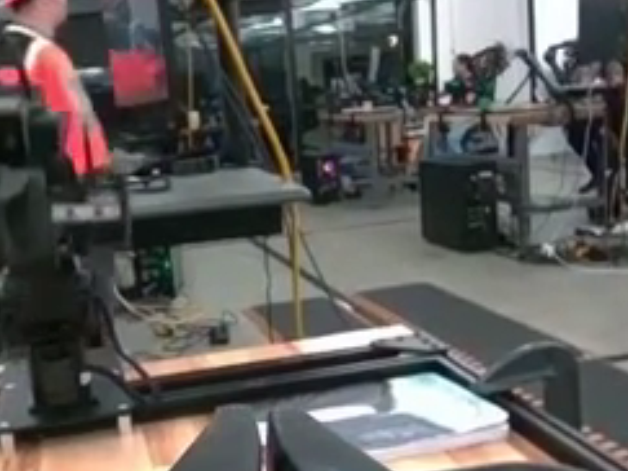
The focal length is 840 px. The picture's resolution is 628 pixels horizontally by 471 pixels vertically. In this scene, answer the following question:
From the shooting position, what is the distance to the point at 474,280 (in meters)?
4.092

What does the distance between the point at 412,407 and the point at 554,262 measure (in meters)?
3.770

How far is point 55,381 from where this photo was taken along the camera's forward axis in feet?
2.415

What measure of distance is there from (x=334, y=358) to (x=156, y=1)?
0.563 m

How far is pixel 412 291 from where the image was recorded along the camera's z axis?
13.091 ft

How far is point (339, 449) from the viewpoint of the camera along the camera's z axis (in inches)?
3.56

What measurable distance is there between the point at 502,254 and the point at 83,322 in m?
4.035

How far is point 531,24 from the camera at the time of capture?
529.8 centimetres

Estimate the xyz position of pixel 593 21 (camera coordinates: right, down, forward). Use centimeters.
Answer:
(133.4, -103.0, 439.4)

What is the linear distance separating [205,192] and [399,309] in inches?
99.87

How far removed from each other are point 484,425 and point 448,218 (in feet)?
13.603

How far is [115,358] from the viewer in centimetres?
79.5

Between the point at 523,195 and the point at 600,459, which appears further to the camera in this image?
the point at 523,195

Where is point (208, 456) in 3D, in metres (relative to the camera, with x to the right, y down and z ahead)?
(-0.011, 0.023, 0.085)

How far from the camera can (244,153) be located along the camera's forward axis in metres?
1.631

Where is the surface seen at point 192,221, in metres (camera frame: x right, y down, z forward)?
(-0.173, -0.019, 1.170)

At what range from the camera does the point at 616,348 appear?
3.134 m

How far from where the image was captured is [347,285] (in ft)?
13.461

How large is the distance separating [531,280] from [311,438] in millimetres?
4072
